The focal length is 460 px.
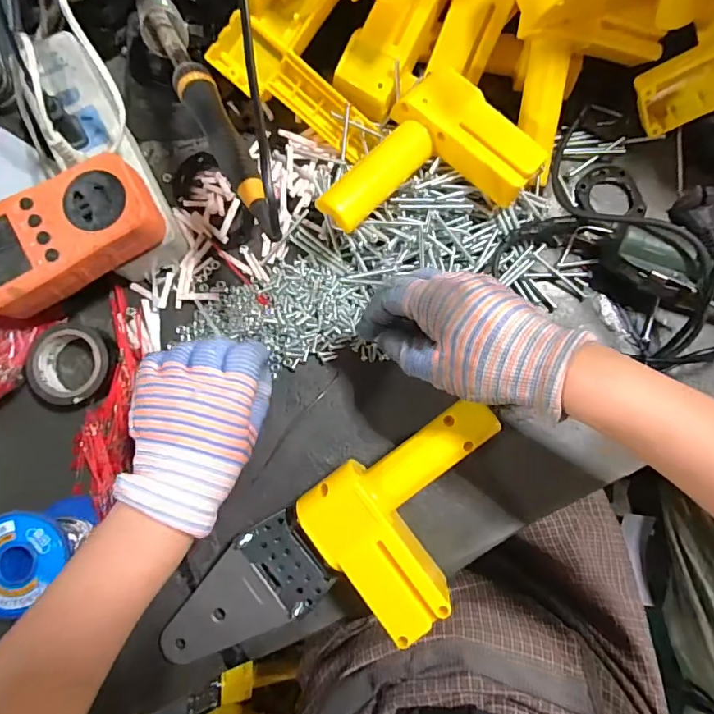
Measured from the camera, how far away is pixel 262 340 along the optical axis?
1.183ft

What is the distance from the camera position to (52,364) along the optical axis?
374mm

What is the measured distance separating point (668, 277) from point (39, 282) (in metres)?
0.437

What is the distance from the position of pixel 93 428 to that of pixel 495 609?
1.244 feet

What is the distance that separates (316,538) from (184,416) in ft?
0.372

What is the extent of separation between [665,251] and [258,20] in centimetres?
35.8

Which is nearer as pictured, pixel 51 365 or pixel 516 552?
pixel 51 365

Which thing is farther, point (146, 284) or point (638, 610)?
point (638, 610)

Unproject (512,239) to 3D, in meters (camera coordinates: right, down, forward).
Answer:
(0.121, -0.090, 0.344)

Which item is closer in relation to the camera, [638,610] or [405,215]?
[405,215]

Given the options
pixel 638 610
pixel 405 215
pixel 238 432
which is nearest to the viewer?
pixel 238 432

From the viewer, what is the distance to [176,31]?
332 mm

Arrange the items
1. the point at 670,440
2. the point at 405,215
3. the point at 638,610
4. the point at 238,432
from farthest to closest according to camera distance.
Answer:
the point at 638,610 > the point at 405,215 > the point at 238,432 > the point at 670,440

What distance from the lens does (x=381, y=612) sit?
28.7 cm

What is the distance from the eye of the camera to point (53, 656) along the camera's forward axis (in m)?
0.244

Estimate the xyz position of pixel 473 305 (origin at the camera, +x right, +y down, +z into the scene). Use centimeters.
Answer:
(6.4, -2.8, 24.3)

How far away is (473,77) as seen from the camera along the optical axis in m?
0.357

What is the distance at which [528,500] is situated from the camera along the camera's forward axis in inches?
13.32

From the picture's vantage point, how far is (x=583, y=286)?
0.358m

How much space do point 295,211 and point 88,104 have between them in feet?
0.582

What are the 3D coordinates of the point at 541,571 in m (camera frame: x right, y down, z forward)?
(0.186, 0.215, 0.442)

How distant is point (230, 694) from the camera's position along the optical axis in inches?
28.88

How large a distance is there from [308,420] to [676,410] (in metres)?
0.240
